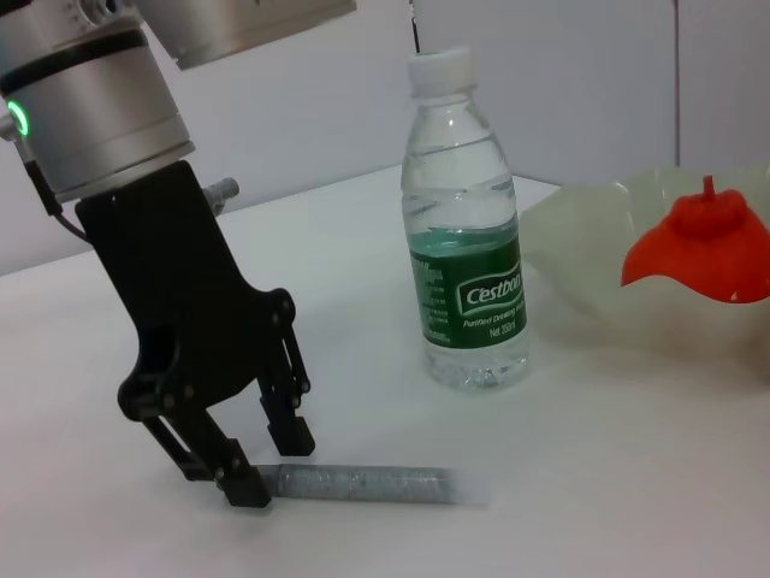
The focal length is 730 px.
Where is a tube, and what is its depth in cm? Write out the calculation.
Location: (361, 484)
Edges: (357, 501), (358, 466)
Apparent span = sqrt((358 - 357)**2 + (501 - 466)**2) = 35 px
Physical span ~ 1.6 cm
Depth = focal length * physical span / apparent span = 730 * 1.6 / 35 = 33.4 cm
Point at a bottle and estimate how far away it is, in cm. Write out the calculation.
Location: (466, 241)
Edges: (440, 52), (480, 388)
Apparent span = sqrt((480 - 440)**2 + (388 - 52)**2) = 338 px
Physical span ~ 18.0 cm
Depth = focal length * physical span / apparent span = 730 * 18.0 / 338 = 38.9 cm
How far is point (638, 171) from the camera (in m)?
0.64
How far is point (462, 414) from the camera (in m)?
0.39
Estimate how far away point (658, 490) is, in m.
0.32
